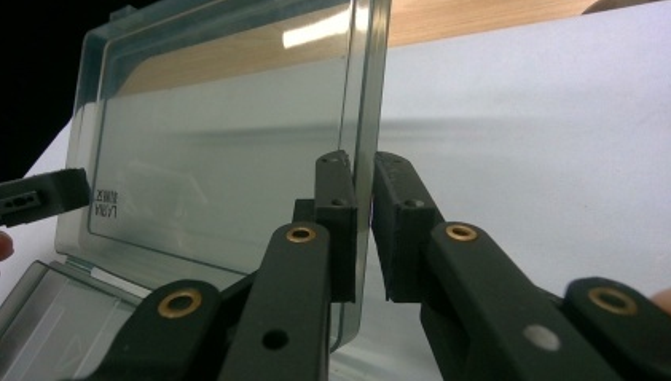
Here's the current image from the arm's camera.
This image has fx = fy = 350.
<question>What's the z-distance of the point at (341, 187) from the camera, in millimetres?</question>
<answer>Approximately 85 mm.</answer>
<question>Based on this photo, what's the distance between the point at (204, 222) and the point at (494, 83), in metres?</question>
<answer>It comes to 0.156 m.</answer>
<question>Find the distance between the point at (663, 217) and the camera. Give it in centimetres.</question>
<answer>I'd estimate 10.8 cm.</answer>
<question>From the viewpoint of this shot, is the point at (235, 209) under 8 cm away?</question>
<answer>no</answer>
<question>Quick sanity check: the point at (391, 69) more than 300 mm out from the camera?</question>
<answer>no</answer>
